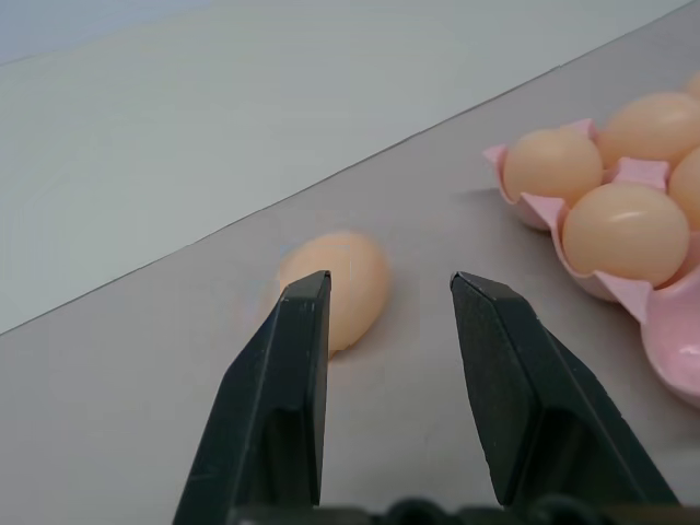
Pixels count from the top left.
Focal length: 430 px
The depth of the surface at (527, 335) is 70mm.
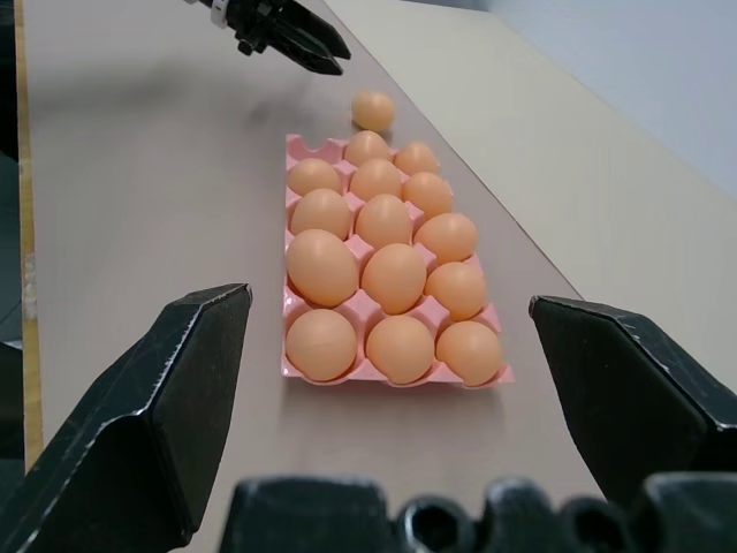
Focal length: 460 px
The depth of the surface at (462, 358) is 260mm.
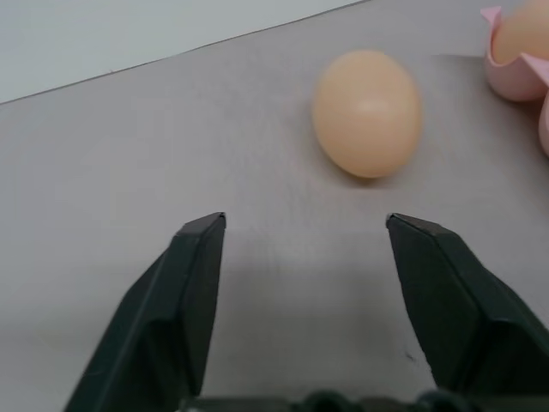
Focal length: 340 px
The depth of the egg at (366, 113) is 108mm.
